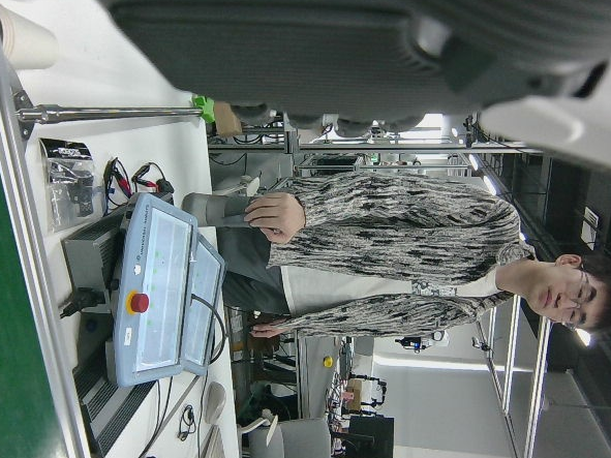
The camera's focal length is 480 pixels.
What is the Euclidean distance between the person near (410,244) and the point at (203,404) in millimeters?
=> 653
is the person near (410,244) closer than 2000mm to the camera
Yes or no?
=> Yes.
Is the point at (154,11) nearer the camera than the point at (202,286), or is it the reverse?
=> point at (154,11)
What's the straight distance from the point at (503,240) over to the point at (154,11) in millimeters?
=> 1199
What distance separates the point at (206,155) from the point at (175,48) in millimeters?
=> 1118
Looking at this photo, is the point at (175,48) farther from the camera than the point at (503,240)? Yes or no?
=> No.
